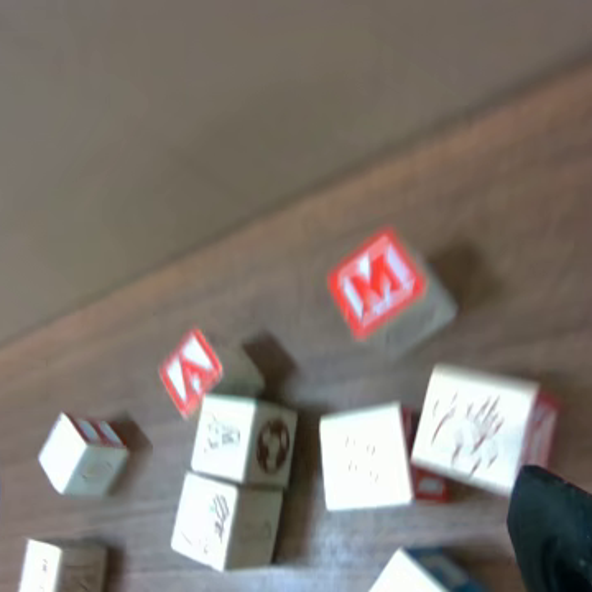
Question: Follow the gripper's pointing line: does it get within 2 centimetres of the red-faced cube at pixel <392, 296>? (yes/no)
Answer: no

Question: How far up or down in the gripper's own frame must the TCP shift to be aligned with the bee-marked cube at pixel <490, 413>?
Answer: 2.4 centimetres down

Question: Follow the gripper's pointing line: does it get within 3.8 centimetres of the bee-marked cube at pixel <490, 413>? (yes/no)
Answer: no

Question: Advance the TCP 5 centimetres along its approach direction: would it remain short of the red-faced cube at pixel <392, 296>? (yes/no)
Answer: yes

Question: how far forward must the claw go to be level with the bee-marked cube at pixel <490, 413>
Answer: approx. 5.4 centimetres

